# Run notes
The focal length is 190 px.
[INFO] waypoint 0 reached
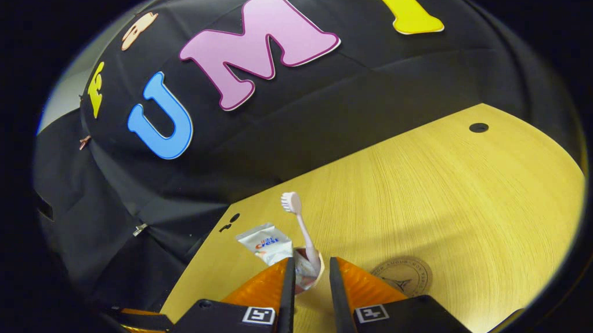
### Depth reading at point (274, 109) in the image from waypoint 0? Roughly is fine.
Roughly 19in.

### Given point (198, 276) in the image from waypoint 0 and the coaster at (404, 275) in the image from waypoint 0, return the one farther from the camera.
Point (198, 276) in the image from waypoint 0.

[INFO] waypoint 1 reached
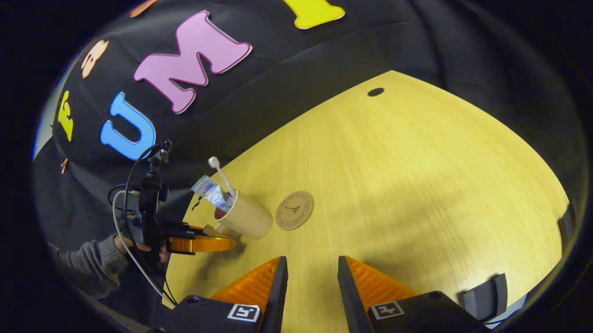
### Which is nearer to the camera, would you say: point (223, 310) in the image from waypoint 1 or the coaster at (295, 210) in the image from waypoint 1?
Point (223, 310) in the image from waypoint 1.

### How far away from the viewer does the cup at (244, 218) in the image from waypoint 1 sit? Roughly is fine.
Roughly 12in.

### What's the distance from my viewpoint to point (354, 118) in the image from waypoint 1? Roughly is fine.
Roughly 18in.

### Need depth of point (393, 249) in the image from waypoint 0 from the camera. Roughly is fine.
Roughly 8in.

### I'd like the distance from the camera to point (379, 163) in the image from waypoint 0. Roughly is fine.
Roughly 17in.

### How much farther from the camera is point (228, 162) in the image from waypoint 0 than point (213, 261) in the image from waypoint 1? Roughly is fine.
8in.

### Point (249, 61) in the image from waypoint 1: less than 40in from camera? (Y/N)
Y.

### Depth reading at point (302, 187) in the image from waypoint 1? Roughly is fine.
Roughly 15in.

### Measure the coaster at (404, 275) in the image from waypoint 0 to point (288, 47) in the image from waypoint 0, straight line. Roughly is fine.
Roughly 22in.

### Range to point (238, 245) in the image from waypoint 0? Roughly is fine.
Roughly 20in.

